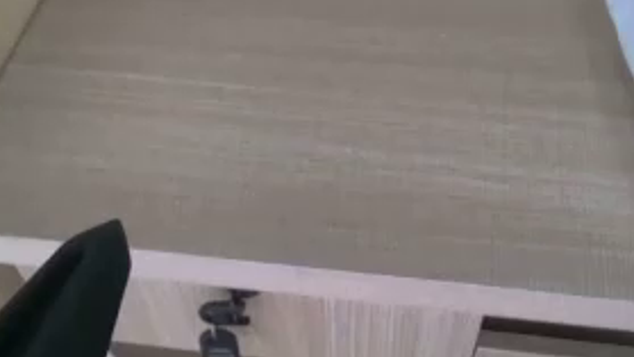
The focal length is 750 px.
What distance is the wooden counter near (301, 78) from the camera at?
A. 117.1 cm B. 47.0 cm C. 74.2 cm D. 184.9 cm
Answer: B
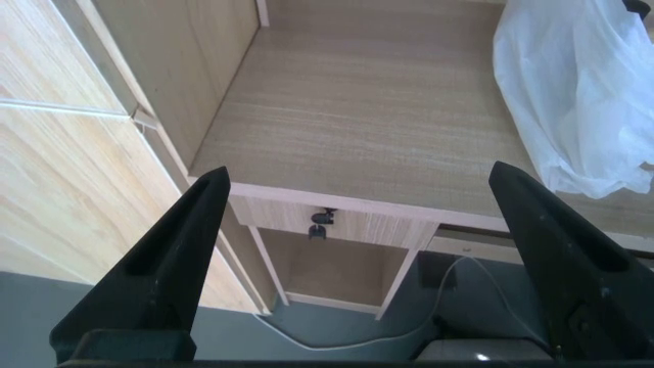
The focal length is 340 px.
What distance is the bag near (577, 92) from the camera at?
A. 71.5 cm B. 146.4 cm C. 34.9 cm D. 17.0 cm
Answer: C
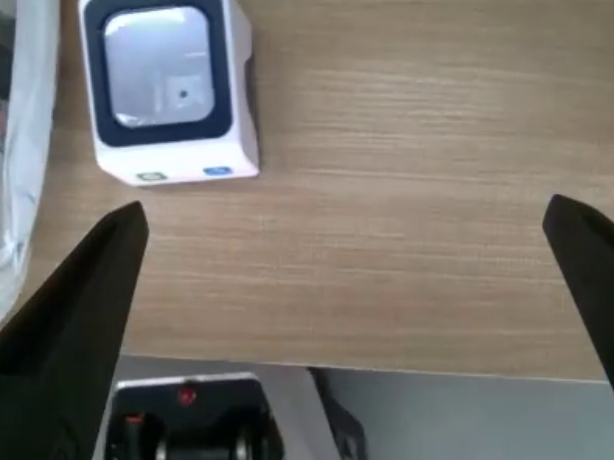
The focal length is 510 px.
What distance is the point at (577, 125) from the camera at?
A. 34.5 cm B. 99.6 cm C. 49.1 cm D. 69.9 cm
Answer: A
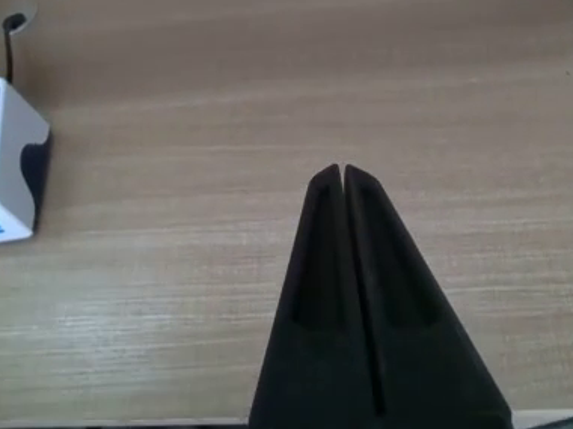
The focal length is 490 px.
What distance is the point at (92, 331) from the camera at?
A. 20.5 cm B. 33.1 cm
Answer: B
